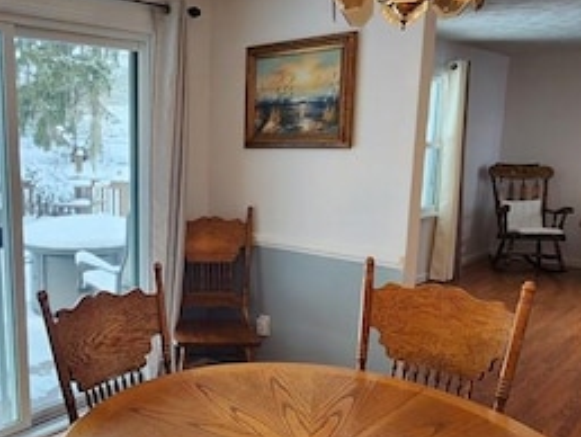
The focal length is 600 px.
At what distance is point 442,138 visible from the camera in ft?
20.5

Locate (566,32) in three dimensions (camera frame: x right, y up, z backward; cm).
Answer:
(219, 154, -589)

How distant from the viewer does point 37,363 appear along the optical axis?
290 centimetres

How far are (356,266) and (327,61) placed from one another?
103cm

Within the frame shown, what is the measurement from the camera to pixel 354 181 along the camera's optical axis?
3.14m

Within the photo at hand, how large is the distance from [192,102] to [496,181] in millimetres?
4651

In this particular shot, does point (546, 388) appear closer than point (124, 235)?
No

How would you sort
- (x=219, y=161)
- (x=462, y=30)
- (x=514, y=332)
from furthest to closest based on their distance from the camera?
(x=462, y=30), (x=219, y=161), (x=514, y=332)

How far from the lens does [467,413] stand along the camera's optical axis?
65.1 inches

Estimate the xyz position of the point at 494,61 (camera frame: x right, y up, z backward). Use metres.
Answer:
(2.04, 1.65, -7.29)

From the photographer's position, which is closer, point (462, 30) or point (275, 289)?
point (275, 289)

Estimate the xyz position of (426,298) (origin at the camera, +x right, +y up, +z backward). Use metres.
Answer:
(0.40, -0.26, -2.07)

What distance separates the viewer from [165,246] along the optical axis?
10.5ft

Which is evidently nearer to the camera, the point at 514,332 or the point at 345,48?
the point at 514,332

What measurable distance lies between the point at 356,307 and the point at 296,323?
409 mm

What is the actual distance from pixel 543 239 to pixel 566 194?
61 centimetres

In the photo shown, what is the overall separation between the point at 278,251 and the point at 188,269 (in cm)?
52

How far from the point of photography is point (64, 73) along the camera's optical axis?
2.81 metres

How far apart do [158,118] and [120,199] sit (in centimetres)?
48

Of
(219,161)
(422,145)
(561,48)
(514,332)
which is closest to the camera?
(514,332)

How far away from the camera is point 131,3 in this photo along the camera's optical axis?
301 centimetres

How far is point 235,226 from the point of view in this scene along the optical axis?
11.3 ft

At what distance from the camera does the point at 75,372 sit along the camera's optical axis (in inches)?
66.9
